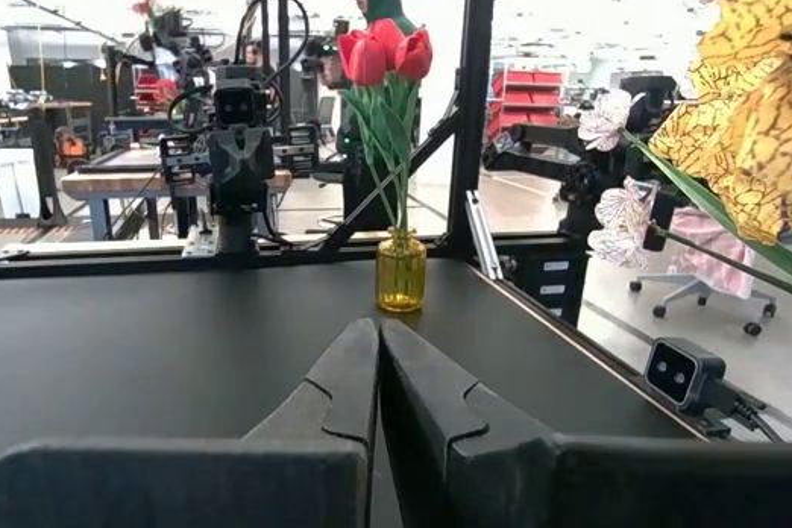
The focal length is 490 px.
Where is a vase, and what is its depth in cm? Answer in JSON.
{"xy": [401, 254], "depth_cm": 58.5}
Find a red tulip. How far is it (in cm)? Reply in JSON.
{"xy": [414, 52], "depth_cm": 42.1}
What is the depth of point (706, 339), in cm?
228.5
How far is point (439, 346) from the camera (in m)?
0.520
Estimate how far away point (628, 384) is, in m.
0.451
